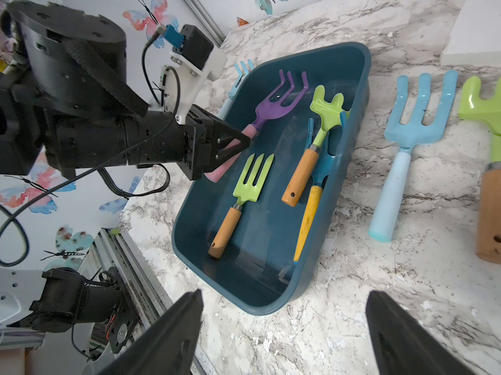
A bar sliding in from the left side of the image would reach which one last, the light blue plastic fork near (411,134) or the green fork near (246,192)?
The light blue plastic fork.
If the two objects switched spots, which would shift right in the camera's view, the light blue plastic fork near (411,134) or the green fork near (246,192)?
The green fork.
